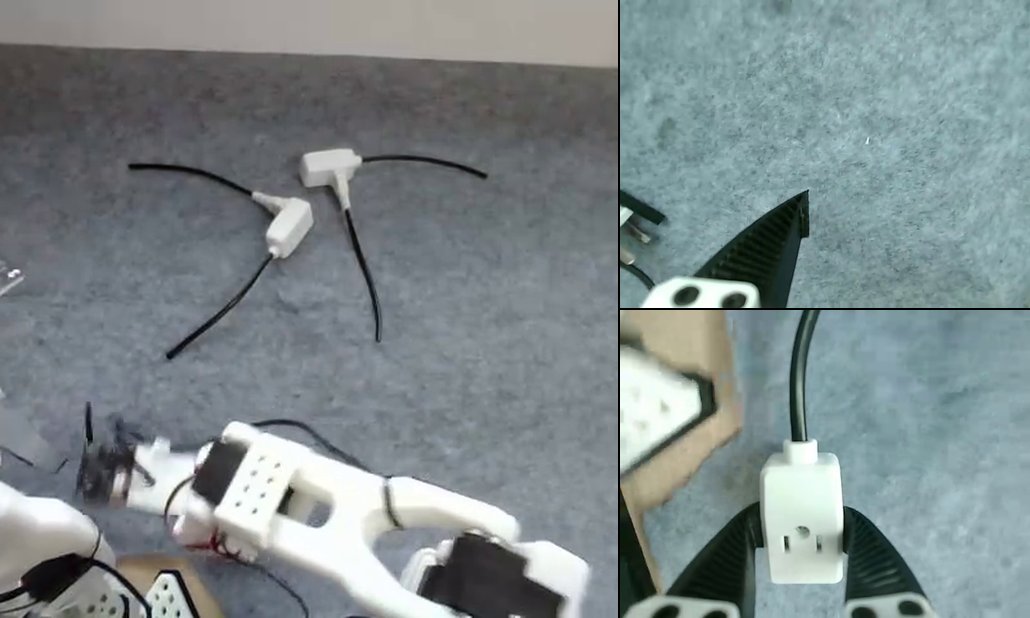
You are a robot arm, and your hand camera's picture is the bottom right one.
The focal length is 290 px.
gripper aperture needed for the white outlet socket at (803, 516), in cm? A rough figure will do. approx. 3 centimeters
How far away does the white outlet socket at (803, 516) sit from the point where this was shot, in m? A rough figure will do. approx. 0.11 meters
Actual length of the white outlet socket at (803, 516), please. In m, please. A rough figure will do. approx. 0.06 meters
